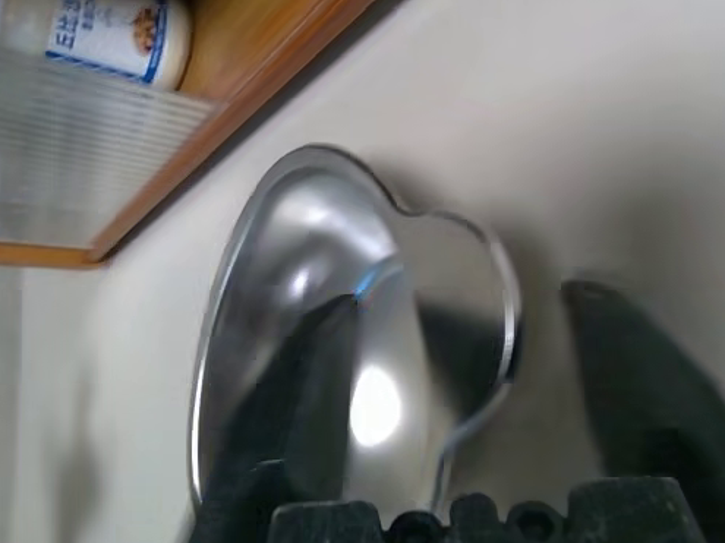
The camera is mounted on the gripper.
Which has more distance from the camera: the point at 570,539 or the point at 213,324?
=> point at 213,324
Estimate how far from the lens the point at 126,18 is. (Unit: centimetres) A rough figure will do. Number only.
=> 27
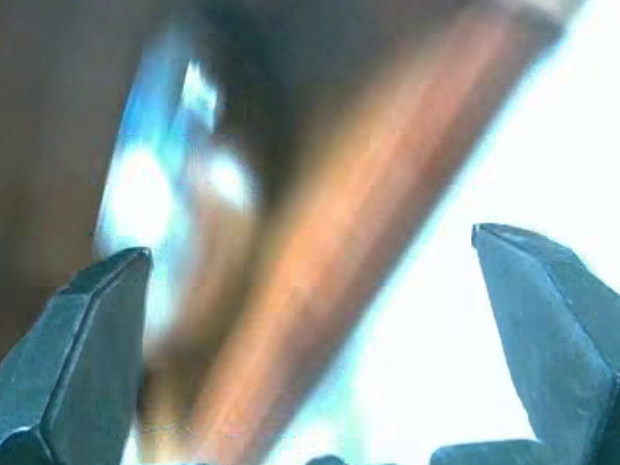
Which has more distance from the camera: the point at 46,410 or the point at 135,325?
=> point at 135,325
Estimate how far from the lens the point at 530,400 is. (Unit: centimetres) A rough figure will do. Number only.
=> 10
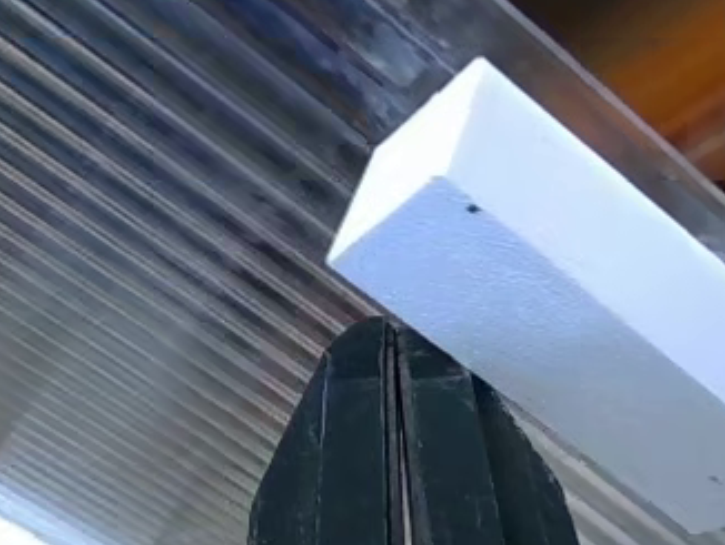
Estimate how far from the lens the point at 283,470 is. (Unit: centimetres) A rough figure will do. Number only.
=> 8
